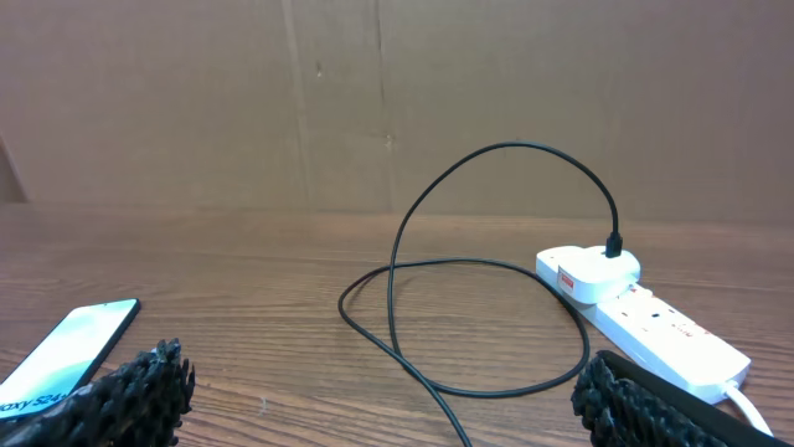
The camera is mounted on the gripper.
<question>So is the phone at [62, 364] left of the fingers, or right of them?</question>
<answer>Left.</answer>
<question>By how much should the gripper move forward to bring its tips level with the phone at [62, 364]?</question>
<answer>21.4 cm.</answer>
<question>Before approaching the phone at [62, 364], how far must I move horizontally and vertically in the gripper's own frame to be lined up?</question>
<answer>Left 31.5 cm, down 20.9 cm.</answer>
